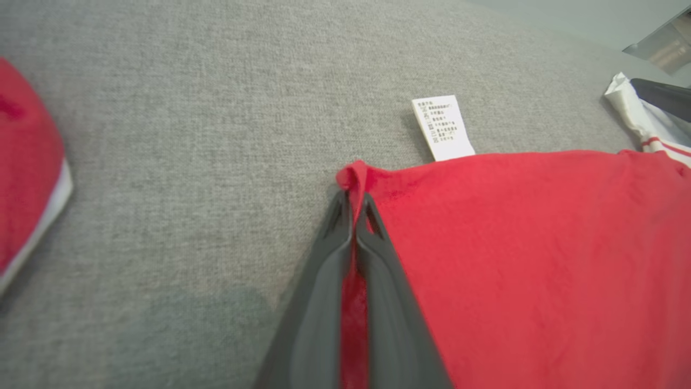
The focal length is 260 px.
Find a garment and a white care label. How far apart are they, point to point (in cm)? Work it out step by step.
Garment: pixel (529, 260), depth ≈ 11.3 cm
White care label: pixel (443, 127), depth ≈ 12.3 cm
Offset in the image plane ≈ 6.9 cm
Depth offset = 12.3 - 11.3 = 1.0 cm
Straight-line distance = √(offset in the image plane² + depth offset²) = √(6.9² + 1.0²) = 7.0 cm
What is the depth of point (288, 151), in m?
0.10
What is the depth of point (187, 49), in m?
0.11
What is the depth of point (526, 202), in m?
0.13
